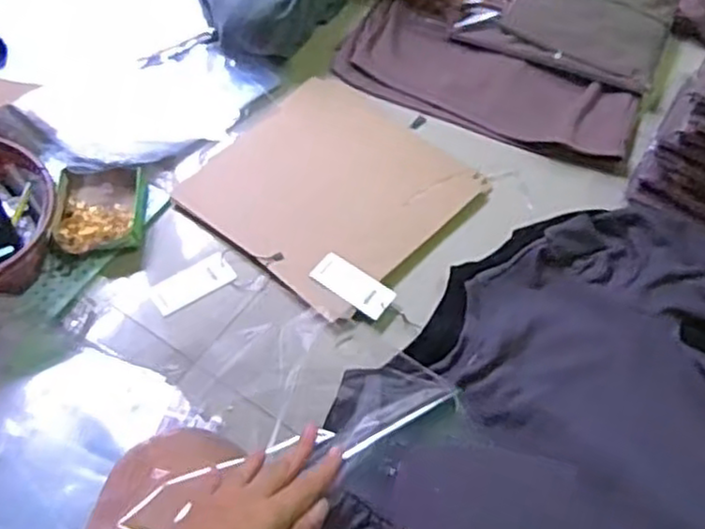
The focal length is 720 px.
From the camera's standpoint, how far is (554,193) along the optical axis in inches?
34.82

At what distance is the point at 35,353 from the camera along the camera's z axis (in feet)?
2.42

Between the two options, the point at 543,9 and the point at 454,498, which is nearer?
the point at 454,498

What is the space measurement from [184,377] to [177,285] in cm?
11.1

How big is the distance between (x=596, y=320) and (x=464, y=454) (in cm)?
21.7

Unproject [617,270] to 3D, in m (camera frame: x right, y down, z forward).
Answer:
(0.295, 0.007, 0.800)

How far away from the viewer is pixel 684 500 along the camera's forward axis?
660 millimetres

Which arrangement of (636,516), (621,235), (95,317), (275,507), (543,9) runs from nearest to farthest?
1. (275,507)
2. (636,516)
3. (95,317)
4. (621,235)
5. (543,9)

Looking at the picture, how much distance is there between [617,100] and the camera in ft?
3.17

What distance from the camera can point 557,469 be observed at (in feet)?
2.21

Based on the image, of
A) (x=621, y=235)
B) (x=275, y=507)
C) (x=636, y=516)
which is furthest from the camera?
(x=621, y=235)

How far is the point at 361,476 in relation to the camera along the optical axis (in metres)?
0.64

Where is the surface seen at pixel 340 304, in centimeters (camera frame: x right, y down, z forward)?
(-1.3, 4.3, 76.8)

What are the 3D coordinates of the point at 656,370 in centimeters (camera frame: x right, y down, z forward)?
(30.9, 10.8, 72.9)

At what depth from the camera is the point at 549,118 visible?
0.93 m

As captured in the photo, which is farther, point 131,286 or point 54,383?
point 131,286

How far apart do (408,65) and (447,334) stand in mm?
418

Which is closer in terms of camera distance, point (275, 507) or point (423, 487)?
point (275, 507)

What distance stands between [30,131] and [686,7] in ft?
2.99

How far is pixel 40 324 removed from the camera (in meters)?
0.74

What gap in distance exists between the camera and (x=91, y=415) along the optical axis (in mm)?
659

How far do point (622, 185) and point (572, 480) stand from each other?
401 mm

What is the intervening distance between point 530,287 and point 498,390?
0.14 metres
